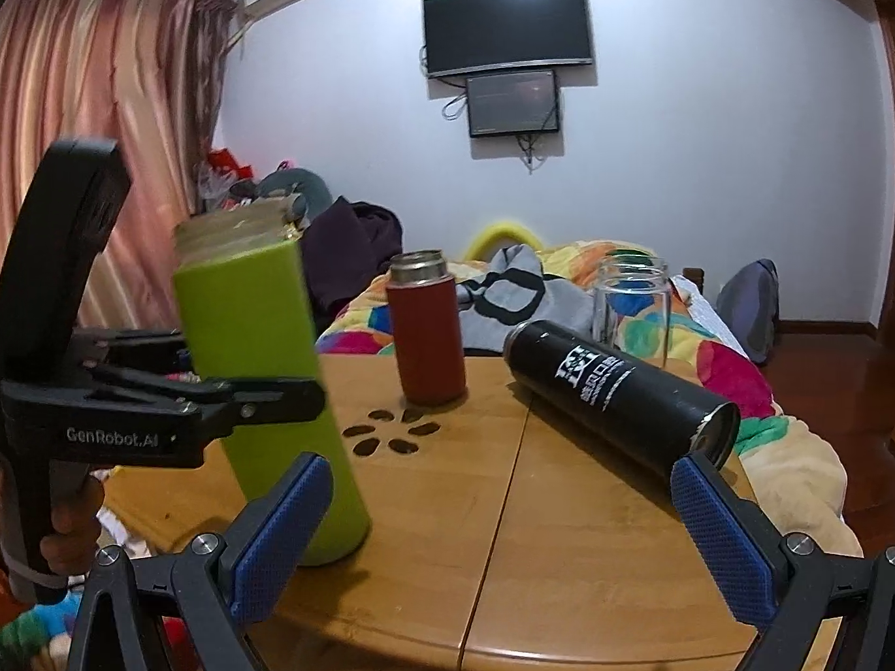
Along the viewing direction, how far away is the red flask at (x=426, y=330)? 0.326 m
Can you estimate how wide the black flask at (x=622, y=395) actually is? 0.058 m
